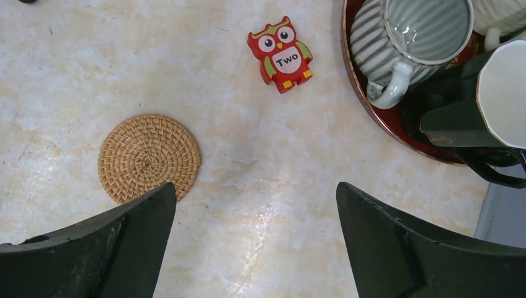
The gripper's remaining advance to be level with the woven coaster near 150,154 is 0.092 metres.
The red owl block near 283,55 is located 0.179 metres from the end effector's fingertips.
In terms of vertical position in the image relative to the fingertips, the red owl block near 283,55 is further up.
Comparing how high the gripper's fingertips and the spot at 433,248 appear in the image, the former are higher.
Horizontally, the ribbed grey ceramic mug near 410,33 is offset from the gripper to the right.
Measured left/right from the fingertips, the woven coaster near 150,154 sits 0.110 metres to the left.
